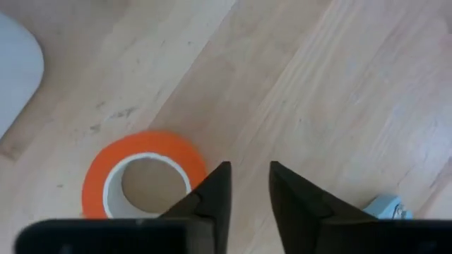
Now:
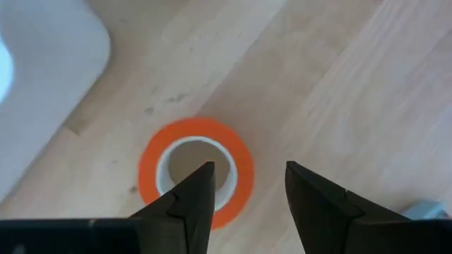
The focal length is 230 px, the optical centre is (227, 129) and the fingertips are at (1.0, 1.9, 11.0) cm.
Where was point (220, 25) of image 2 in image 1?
[167, 33]
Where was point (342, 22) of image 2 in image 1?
[292, 24]
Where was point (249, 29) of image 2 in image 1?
[198, 35]
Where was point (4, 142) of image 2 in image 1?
out of view
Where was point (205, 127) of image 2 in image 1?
[157, 141]
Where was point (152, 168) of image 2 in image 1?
[98, 190]
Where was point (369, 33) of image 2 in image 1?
[319, 34]
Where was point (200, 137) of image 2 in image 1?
[150, 153]
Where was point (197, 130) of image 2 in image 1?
[147, 146]
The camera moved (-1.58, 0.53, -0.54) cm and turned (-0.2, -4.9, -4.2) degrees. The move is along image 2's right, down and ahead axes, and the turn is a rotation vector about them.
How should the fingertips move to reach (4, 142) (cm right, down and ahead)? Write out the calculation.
Match in image 1: out of view, so can't triangulate
Estimated depth ≈ 12.1 cm
Right of the camera ≈ -11.9 cm
Down from the camera ≈ 0.7 cm
Offset = (right, down, depth) - fingertips = (-11.9, 0.7, 12.1) - (1.0, 1.9, 11.0) = (-12.9, -1.2, 1.1) cm
Between the fingers? no
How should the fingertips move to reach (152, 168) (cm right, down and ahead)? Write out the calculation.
Match in image 1: (98, 190)
Lens distortion: small
With the camera's turn undone = (98, 190) rotated by (0.2, 4.9, 4.2) degrees = (119, 178)
Parallax in x = 119 - 152 = -33 px
Pixels from centre = 119 - 227 = -108 px
Depth = (focal length × move right - pixels from centre × move ahead) / parallax = (230 × (-1.58) - (-108) × (-0.54)) / (-33) = (-363.4 - 58.32) / (-33) = -421.72 / (-33) = 12.8 cm
Right of the camera = (x - centre x) × depth / focal length = (152 - 227) × 12.8 / 230 = -4.2 cm
Down from the camera = (y - centre y) × depth / focal length = (168 - 129) × 12.8 / 230 = 2.2 cm
Offset = (right, down, depth) - fingertips = (-4.2, 2.2, 12.8) - (1.0, 1.9, 11.0) = (-5.2, 0.3, 1.8) cm
Between the fingers? no
